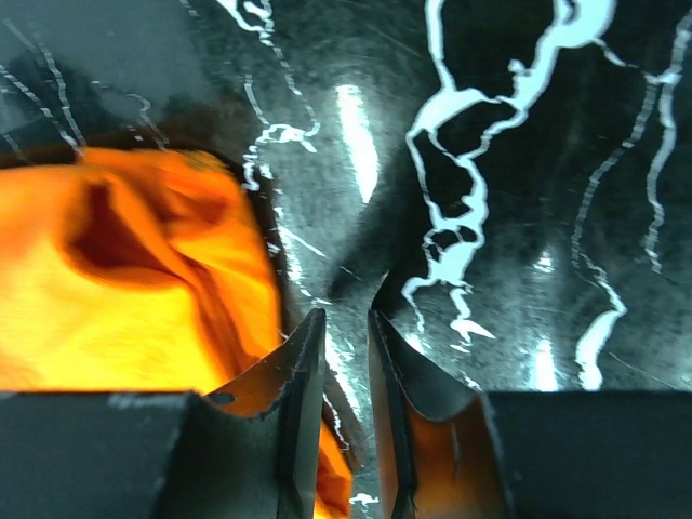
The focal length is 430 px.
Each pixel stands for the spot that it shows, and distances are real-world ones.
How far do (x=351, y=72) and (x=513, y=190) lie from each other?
0.05 m

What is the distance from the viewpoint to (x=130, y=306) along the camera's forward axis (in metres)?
0.14

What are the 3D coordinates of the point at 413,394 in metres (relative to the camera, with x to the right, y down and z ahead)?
(0.012, 0.024, 0.078)

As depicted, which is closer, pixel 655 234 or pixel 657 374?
pixel 655 234

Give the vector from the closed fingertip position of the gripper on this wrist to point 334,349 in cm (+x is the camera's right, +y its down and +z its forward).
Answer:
(-0.4, 1.5, 2.0)

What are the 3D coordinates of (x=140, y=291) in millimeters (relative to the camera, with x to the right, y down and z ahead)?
(-66, 9, 133)

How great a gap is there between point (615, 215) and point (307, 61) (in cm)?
8.5

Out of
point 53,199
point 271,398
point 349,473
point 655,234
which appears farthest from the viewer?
point 349,473

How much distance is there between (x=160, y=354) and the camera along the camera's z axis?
0.498ft

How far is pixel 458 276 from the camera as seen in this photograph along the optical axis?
0.422 ft

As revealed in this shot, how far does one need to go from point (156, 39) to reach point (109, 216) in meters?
0.05

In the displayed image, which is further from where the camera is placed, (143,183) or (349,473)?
(349,473)

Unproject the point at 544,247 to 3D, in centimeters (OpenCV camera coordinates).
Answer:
(5.2, -0.5, 11.4)

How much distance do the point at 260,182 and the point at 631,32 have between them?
0.10m

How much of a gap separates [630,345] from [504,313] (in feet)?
0.12

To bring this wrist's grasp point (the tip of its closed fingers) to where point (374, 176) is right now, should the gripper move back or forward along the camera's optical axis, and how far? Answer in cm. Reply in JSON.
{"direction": "back", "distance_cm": 3.1}

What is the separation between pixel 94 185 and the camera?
0.416 ft

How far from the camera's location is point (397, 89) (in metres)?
0.10

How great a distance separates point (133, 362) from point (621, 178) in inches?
6.54

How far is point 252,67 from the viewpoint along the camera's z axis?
11.0cm

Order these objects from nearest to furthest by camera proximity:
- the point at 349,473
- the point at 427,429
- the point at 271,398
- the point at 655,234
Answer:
the point at 427,429, the point at 271,398, the point at 655,234, the point at 349,473

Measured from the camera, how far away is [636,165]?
0.10 meters

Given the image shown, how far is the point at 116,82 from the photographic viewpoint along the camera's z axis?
0.414ft

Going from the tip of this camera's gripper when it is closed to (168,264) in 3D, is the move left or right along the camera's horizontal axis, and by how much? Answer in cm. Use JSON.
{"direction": "left", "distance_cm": 5.7}

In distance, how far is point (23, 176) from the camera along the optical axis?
0.13 meters

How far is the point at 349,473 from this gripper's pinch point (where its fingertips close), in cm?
11.5

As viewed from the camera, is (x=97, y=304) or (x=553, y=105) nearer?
(x=553, y=105)
